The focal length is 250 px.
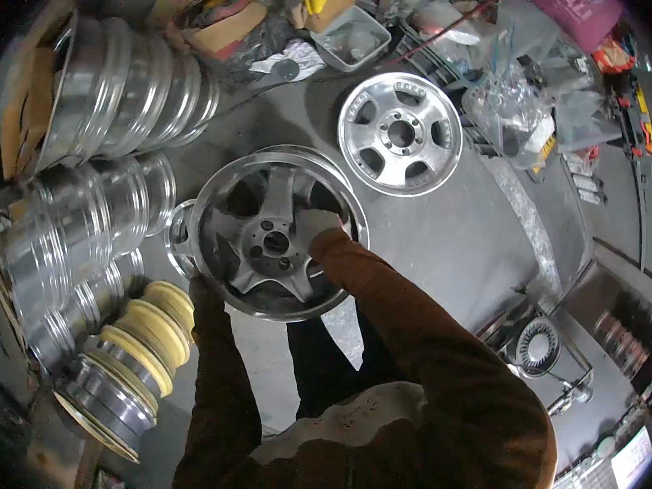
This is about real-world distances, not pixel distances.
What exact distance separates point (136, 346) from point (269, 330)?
76.0 cm

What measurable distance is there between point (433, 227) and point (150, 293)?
4.793ft

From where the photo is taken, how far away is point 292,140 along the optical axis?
3.118 ft

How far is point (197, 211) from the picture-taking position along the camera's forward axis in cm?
50.2

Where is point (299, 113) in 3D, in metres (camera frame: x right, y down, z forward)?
(-0.106, -0.528, 0.904)

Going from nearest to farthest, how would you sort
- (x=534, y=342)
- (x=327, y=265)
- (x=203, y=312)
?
(x=327, y=265) → (x=203, y=312) → (x=534, y=342)

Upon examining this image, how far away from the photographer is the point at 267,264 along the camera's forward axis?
57.3 centimetres

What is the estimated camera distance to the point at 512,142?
728 millimetres

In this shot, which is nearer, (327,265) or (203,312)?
(327,265)

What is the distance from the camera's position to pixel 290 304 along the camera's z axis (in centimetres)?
60.4

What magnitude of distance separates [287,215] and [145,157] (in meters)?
0.888

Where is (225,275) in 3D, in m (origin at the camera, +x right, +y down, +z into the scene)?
(-0.268, 0.082, 0.630)

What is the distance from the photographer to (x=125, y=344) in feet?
2.231

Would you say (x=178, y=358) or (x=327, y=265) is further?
(x=178, y=358)

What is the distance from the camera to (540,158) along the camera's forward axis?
0.790m

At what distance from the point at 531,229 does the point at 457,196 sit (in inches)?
19.86

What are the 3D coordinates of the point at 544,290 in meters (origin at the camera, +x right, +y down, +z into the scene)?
(1.373, 0.283, 1.102)

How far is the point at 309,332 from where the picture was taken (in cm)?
74.1

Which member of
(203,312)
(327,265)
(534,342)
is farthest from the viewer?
(534,342)

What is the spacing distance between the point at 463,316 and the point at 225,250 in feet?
4.121

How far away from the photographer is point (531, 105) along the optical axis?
0.634 m

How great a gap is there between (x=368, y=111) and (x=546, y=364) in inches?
62.29
